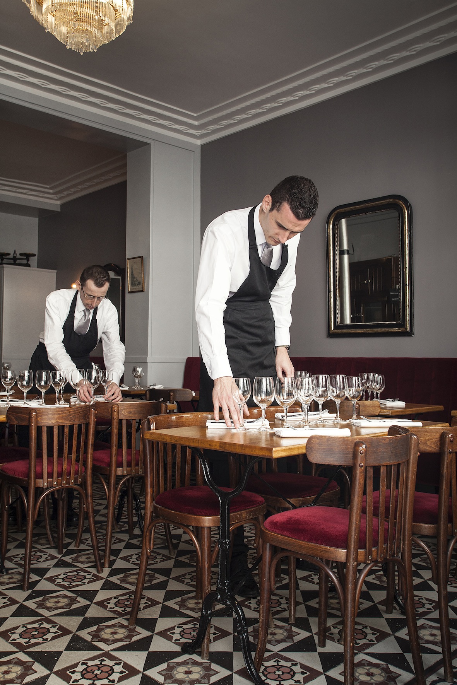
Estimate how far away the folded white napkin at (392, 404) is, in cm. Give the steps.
Opposite edges: (379, 403), (405, 404)
True size ≈ 16.5 cm
Size in the image = √((405 − 379)² + (404 − 403)²) = 26 px
Focal length ≈ 570 px
Distance from the camera = focal length × true size ÷ size in the image = 570 × 16.5 ÷ 26 = 361.7 cm
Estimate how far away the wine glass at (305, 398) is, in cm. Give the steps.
Opposite edges: (305, 376), (305, 427)
True size ≈ 18.9 cm
Size in the image = 427 − 376 = 51 px
Distance from the camera = focal length × true size ÷ size in the image = 570 × 18.9 ÷ 51 = 211.2 cm
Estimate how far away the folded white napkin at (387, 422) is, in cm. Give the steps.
Opposite edges: (352, 422), (422, 423)
True size ≈ 27.0 cm
Size in the image = √((422 − 352)² + (423 − 422)²) = 70 px
Distance from the camera = focal length × true size ÷ size in the image = 570 × 27.0 ÷ 70 = 219.9 cm
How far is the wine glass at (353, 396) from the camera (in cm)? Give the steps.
Opposite edges: (354, 376), (354, 420)
True size ≈ 18.6 cm
Size in the image = 420 − 376 = 44 px
Distance from the camera = focal length × true size ÷ size in the image = 570 × 18.6 ÷ 44 = 241.0 cm
